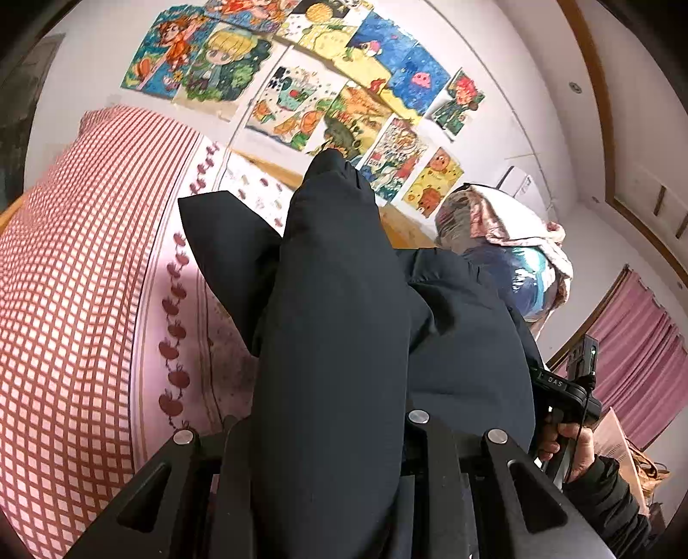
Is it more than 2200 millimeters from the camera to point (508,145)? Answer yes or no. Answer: no
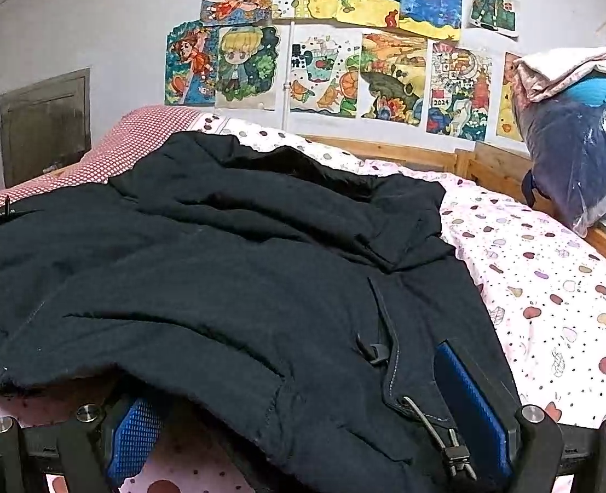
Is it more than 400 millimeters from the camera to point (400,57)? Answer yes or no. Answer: yes
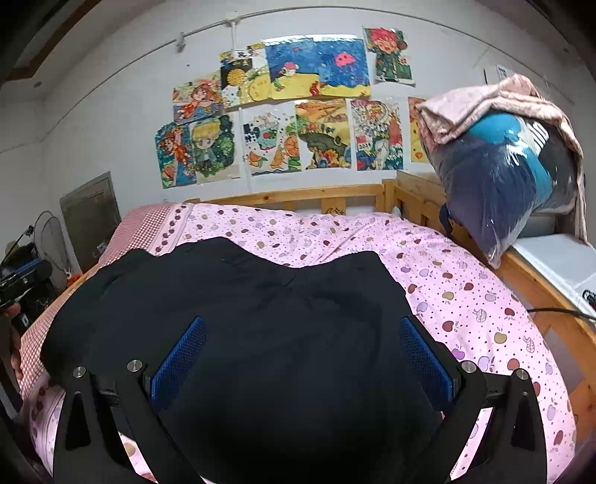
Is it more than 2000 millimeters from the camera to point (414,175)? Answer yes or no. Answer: no
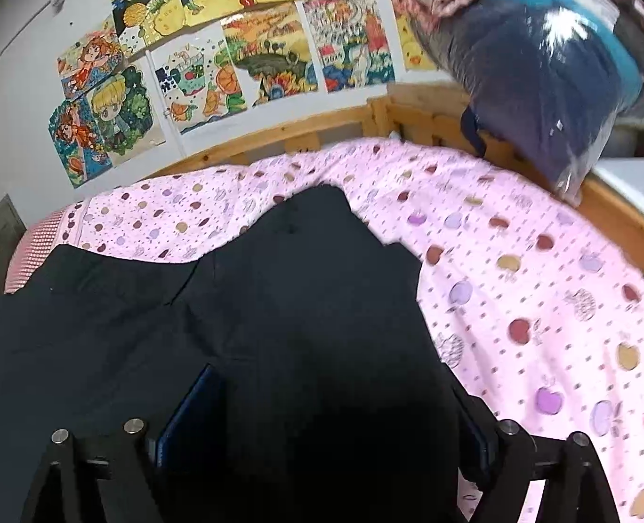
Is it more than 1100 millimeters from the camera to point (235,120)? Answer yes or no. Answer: no
